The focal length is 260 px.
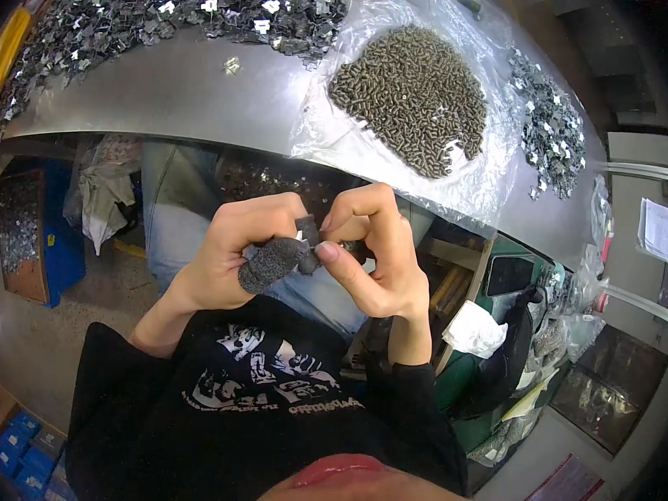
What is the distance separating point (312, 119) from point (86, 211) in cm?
59.4

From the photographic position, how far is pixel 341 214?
156 millimetres

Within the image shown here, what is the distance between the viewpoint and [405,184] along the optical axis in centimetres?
30.5

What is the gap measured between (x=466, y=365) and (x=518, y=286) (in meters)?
0.191

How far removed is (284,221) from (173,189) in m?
0.341

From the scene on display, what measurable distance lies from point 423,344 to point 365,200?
0.259 meters

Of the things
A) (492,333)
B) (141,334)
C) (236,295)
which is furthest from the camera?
(492,333)

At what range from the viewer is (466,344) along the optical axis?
0.403 metres

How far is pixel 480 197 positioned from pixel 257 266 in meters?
0.348

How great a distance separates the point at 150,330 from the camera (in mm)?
235

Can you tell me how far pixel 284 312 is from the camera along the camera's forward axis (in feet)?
1.412

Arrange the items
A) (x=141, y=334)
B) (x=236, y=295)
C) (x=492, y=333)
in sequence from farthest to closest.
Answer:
(x=492, y=333) > (x=141, y=334) > (x=236, y=295)

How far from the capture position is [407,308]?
0.235 m

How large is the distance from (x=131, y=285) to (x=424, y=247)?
113.0 centimetres

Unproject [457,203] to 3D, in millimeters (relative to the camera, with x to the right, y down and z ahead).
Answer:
(178, -68, 335)

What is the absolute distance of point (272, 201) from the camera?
0.168 m

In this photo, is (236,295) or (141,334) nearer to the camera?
(236,295)

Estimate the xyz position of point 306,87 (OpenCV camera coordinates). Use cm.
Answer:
(-2.8, -19.3, 25.6)

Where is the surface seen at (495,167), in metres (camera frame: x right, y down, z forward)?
(0.263, -0.135, 0.340)

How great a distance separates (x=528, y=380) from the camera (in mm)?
481

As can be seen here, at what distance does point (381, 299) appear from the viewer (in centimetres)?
19.0

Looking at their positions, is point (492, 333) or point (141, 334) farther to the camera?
point (492, 333)
